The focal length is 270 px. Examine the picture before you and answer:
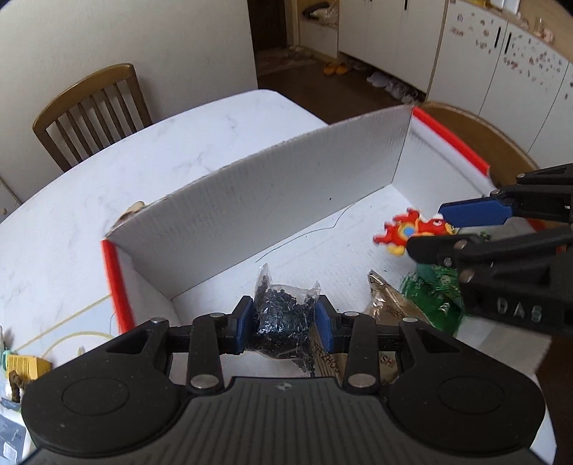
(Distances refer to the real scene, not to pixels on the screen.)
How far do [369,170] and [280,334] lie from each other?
191 millimetres

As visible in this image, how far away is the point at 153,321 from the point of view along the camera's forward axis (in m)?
0.091

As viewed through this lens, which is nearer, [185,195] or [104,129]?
[185,195]

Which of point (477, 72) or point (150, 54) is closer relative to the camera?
point (150, 54)

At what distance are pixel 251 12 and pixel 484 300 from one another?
9.670 feet

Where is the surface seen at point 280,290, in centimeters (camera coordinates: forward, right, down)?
(14.9, -0.2, 2.9)

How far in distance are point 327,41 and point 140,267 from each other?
269.1 centimetres

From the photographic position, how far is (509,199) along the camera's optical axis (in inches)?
4.64

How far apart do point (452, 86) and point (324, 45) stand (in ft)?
4.552

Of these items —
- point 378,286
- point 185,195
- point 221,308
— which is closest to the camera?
point 185,195

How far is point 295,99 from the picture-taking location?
181.7cm

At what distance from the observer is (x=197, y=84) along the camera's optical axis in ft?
3.250

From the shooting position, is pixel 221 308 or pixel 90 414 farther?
pixel 221 308

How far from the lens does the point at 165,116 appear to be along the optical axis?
1018 mm

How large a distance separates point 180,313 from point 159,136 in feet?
0.999

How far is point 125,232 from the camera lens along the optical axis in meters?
0.153

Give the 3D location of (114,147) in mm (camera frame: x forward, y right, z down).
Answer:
(386, -299, -161)

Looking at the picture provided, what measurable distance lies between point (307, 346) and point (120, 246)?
0.444 ft

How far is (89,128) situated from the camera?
0.786 metres

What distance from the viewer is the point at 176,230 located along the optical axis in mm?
179

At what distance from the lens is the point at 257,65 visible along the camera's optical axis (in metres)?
2.191

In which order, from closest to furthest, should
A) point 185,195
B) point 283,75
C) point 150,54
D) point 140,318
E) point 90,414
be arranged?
point 90,414, point 140,318, point 185,195, point 150,54, point 283,75

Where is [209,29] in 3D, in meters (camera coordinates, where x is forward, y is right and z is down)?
(0.813, -0.302, -0.849)
